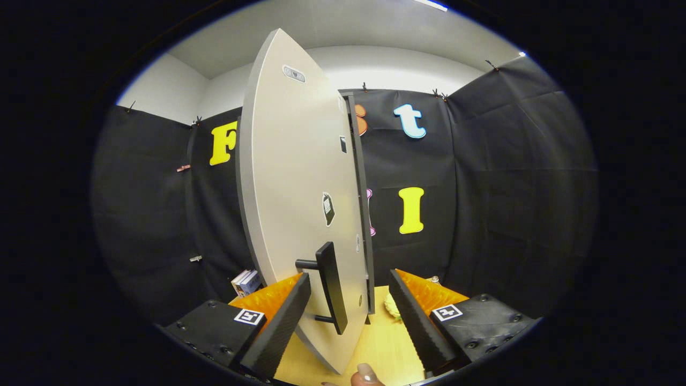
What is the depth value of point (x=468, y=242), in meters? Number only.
0.808
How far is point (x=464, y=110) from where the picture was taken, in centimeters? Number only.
71.0
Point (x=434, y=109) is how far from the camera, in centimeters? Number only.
84.3
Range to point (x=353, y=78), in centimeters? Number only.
85.6
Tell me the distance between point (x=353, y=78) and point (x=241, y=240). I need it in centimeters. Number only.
132.0
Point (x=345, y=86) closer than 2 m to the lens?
yes
